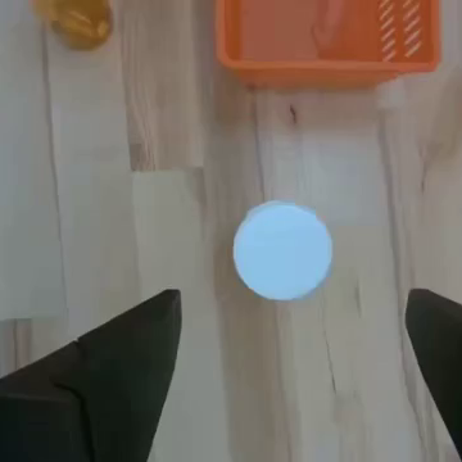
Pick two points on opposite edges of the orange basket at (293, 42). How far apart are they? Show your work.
Physical size ≈ 10.9 cm
Opposite edges: (217, 43), (439, 43)
Size in the image = 439 − 217 = 222 px
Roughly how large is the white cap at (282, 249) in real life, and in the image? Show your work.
Physical size ≈ 4.4 cm
Opposite edges: (282, 202), (282, 299)
Size in the image = 299 − 202 = 97 px
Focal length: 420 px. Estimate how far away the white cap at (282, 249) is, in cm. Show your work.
Distance from the camera = focal length × physical size ÷ size in the image = 420 × 4.4 ÷ 97 = 19.1 cm
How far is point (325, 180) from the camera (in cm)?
25.9
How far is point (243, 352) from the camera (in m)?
0.25
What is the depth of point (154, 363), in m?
0.09
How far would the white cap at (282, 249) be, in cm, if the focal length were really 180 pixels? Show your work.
Distance from the camera = focal length × physical size ÷ size in the image = 180 × 4.4 ÷ 97 = 8.2 cm
